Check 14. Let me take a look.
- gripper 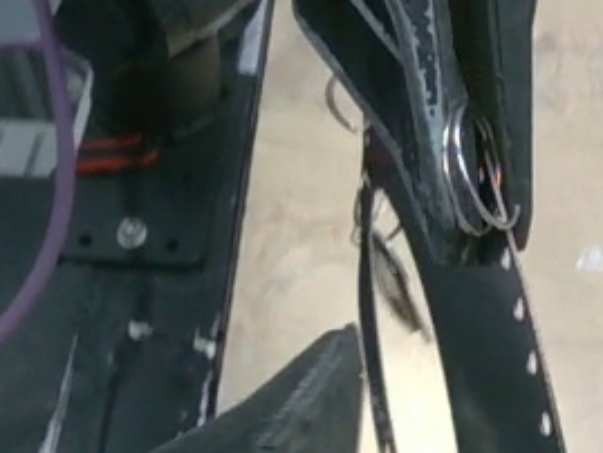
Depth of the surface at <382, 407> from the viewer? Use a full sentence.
In this image, the depth of the surface at <382, 407> is roughly 43.7 cm.
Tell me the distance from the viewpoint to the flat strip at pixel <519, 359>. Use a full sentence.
The z-distance from the camera to the flat strip at pixel <519, 359> is 16.1 cm.
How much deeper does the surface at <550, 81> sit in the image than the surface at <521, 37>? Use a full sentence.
From the camera, the surface at <550, 81> is more distant than the surface at <521, 37> by 39.2 cm.
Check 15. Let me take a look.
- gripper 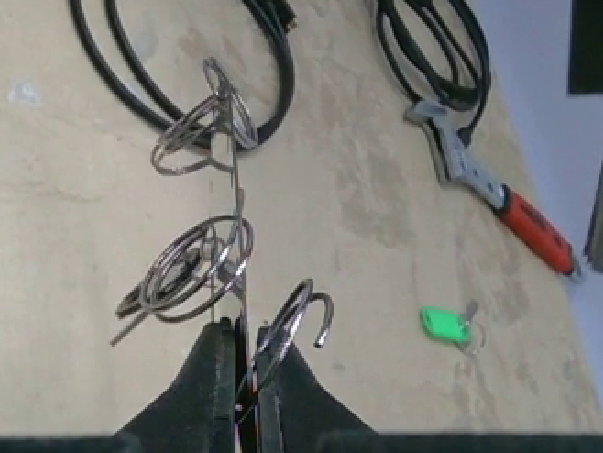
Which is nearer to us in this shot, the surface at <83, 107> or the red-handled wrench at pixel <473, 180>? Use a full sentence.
Between the surface at <83, 107> and the red-handled wrench at pixel <473, 180>, the one more in the foreground is the surface at <83, 107>.
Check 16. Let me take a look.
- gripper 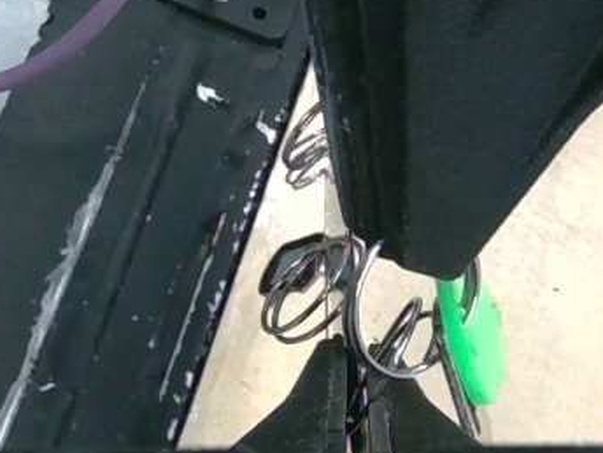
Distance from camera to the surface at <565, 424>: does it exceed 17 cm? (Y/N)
Y
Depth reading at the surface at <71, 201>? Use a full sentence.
The surface at <71, 201> appears at a camera distance of 31.8 cm.
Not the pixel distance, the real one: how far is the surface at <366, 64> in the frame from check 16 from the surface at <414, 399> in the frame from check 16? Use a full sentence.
The estimated distance from the surface at <414, 399> in the frame from check 16 to the surface at <366, 64> in the frame from check 16 is 4.7 cm.
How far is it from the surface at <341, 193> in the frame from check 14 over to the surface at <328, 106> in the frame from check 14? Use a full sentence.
The segment joining the surface at <341, 193> in the frame from check 14 and the surface at <328, 106> in the frame from check 14 has a length of 6.0 cm.
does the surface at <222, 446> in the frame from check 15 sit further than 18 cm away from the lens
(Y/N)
N
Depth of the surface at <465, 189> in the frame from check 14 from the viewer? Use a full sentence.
Looking through the camera, the surface at <465, 189> in the frame from check 14 is about 16.9 cm away.
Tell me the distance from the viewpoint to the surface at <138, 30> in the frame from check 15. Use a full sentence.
The estimated depth of the surface at <138, 30> in the frame from check 15 from the camera is 44.6 cm.
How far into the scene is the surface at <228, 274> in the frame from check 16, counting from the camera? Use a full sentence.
The surface at <228, 274> in the frame from check 16 has a depth from the camera of 32.8 cm.
